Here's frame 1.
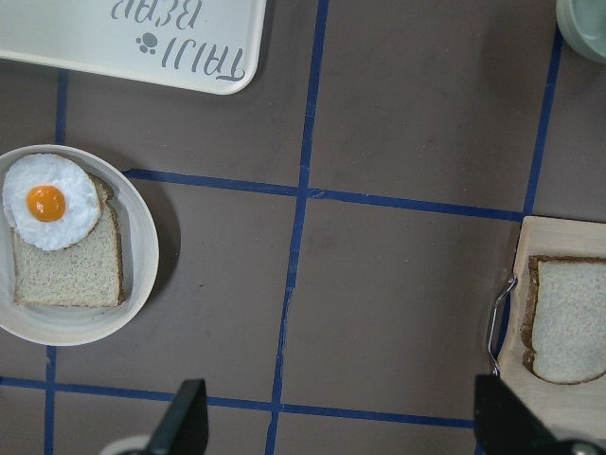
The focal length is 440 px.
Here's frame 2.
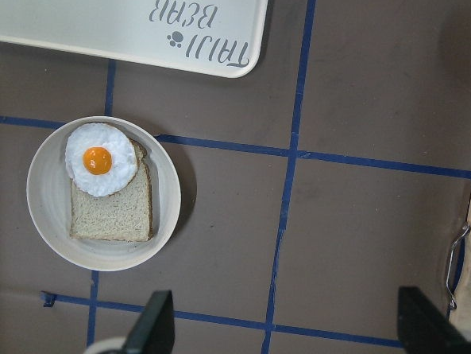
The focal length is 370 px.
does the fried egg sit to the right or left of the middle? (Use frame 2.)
Left

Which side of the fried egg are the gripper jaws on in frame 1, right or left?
Right

